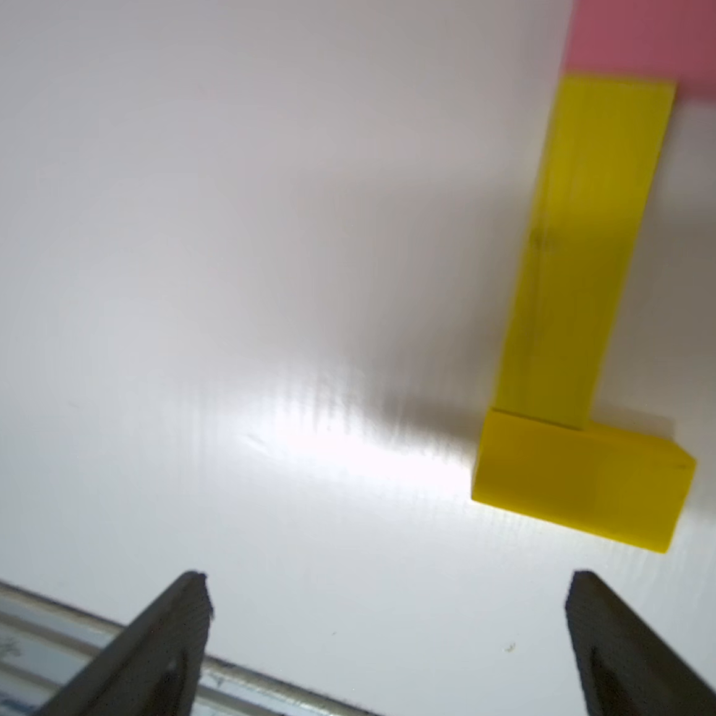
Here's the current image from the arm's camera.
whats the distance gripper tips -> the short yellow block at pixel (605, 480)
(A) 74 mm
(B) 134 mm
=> (A) 74 mm
